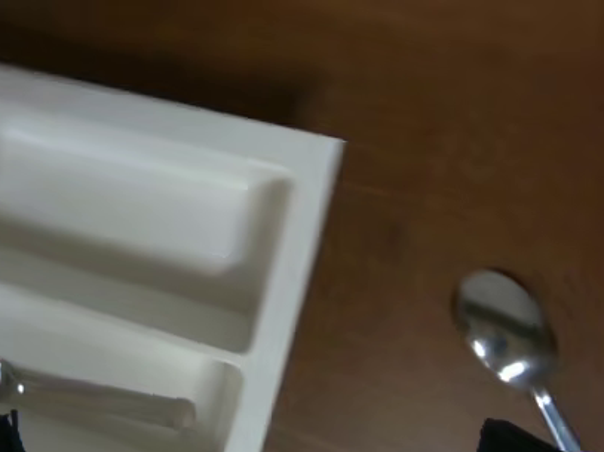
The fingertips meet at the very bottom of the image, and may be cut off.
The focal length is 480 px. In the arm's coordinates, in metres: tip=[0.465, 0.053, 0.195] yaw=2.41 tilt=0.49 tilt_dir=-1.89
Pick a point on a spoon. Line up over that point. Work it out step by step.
Spoon: pixel (496, 311)
Where the gripper would land: (313, 330)
Offset right in the picture: about 0.101 m
Offset up in the picture: about 0.012 m
Picture right, in the arm's axes = (cos(yaw), sin(yaw)) = (cos(2.41), sin(2.41)) = (-0.744, 0.668)
Picture up, in the arm's axes = (-sin(yaw), cos(yaw)) = (-0.668, -0.744)
Move = offset right * picture right + offset up * picture up = 0.101 * (-0.744, 0.668) + 0.012 * (-0.668, -0.744) = (-0.083, 0.059) m
Target = tip + move = (0.465, 0.053) + (-0.083, 0.059) = (0.382, 0.112) m
Distance to move = sqrt((-0.083)^2 + 0.059^2) = 0.102 m
Lined up to begin with (within 0.02 m)? 0.102 >= 0.02, so no
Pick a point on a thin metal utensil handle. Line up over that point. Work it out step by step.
Thin metal utensil handle: pixel (563, 434)
Where the gripper would land: (313, 330)
Offset right in the picture: about 0.136 m
Offset up in the picture: about -0.054 m
Picture right, in the arm's axes = (cos(yaw), sin(yaw)) = (cos(2.41), sin(2.41)) = (-0.744, 0.668)
Picture up, in the arm's axes = (-sin(yaw), cos(yaw)) = (-0.668, -0.744)
Move = offset right * picture right + offset up * picture up = 0.136 * (-0.744, 0.668) + (-0.054) * (-0.668, -0.744) = (-0.065, 0.131) m
Target = tip + move = (0.465, 0.053) + (-0.065, 0.131) = (0.400, 0.184) m
Distance to move = sqrt((-0.065)^2 + 0.131^2) = 0.146 m
Lined up to begin with (within 0.02 m)? 0.146 >= 0.02, so no
